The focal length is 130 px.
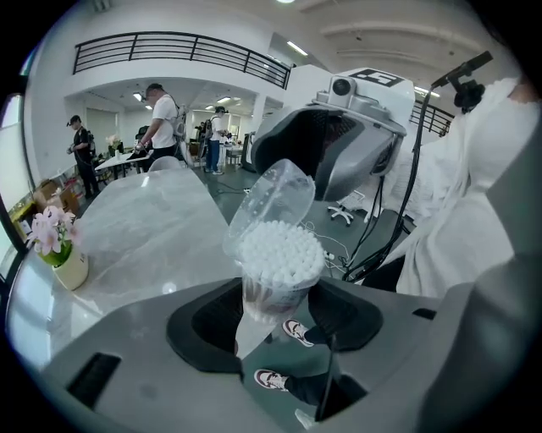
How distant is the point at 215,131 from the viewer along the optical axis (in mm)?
2292

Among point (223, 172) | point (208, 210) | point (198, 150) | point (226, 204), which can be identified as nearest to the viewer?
point (208, 210)

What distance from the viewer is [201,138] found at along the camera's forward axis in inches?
93.15

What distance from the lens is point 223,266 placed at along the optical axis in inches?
11.84

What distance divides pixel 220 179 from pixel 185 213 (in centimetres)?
251.9

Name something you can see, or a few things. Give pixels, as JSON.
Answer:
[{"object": "clear cotton swab container", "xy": [275, 259]}]

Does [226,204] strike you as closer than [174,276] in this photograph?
No

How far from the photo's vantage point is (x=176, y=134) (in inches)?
44.23

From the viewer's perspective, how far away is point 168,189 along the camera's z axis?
1.797ft

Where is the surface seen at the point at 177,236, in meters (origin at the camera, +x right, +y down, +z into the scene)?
(-0.298, 0.063, 0.339)

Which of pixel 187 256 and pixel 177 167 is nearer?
pixel 187 256

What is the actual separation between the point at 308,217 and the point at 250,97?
4665mm

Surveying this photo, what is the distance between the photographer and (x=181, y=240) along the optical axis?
331 mm

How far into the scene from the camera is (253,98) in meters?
3.502

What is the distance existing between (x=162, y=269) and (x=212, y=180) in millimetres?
2686

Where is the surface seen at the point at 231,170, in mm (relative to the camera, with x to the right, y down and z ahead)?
(-1169, -1265, 3339)

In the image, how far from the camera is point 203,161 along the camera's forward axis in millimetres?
3083

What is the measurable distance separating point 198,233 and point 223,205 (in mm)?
1567
